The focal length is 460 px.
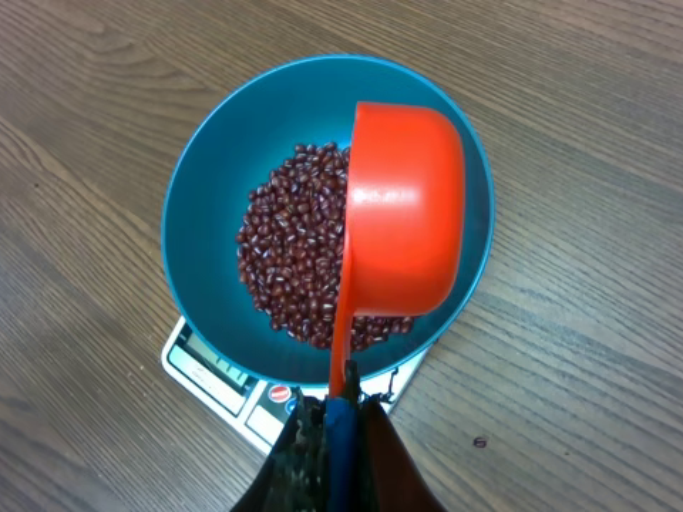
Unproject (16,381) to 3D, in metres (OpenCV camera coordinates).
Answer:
(-0.256, 0.099, 0.368)

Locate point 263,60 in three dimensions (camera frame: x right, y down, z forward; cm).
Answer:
(-6.3, -15.9, 37.5)

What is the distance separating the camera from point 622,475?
10.12 inches

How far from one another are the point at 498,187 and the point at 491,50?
4.12 inches

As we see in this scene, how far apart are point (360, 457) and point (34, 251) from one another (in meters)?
0.409

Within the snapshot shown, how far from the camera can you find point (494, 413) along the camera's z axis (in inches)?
11.03

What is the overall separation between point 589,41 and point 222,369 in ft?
1.109

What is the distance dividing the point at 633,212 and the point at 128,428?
374 millimetres

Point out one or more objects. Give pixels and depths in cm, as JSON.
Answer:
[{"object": "scoop", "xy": [399, 214], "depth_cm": 9.4}, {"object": "beans", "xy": [286, 256], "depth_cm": 27.6}]

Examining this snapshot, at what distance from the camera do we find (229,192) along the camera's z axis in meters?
0.282

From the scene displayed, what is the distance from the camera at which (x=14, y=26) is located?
45.2 centimetres

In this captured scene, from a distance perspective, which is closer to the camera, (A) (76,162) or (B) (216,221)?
(B) (216,221)

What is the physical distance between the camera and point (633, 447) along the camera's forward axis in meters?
0.258

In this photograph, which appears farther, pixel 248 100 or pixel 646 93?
pixel 646 93

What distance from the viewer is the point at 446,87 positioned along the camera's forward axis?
0.332m

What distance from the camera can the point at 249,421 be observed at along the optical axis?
0.300 m

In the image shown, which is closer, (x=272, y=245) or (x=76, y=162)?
(x=272, y=245)

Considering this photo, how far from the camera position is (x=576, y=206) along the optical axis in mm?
293
